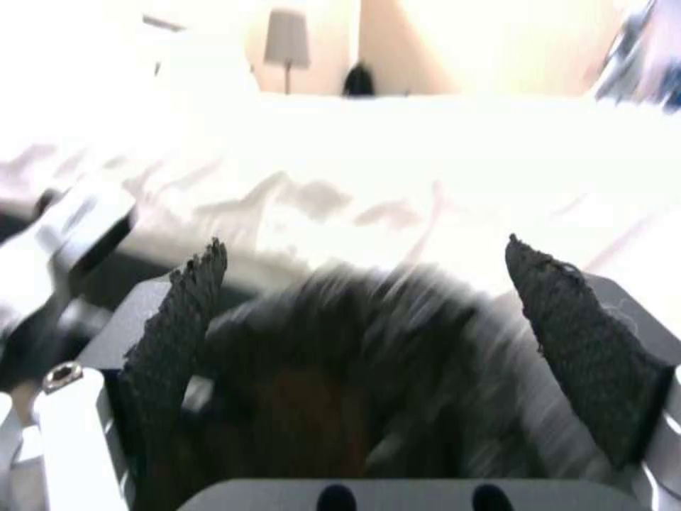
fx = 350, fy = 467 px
- How far is it from the spot at (441, 23) over to the spot at (577, 70) (m)?
= 1.25
- how far the spot at (572, 55) from the spot at (254, 142)
Give it in m.
= 3.51
- Which is the closer of the two, the spot at (577, 70) or the spot at (613, 257)?
= spot at (613, 257)
- depth from camera for the spot at (644, 69)
Give it in m.
= 2.50
- From where this photo was taken, how far away is the spot at (250, 28) (m)?
= 2.22
- how far away is the spot at (572, 55) from the camera in this shot
Give it in m.
= 2.98
- What's the range from the camera to the spot at (441, 23) (m)?
= 3.37
